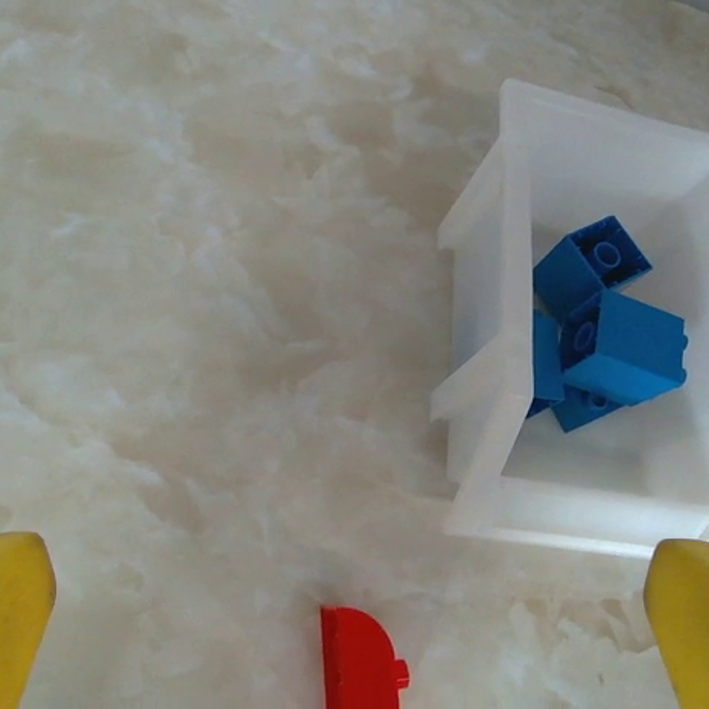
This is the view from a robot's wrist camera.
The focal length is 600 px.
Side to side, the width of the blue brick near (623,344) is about 5 cm.
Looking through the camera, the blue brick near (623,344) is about 24 cm away.
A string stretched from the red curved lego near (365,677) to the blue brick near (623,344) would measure 16 cm.
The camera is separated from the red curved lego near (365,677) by 20 cm.
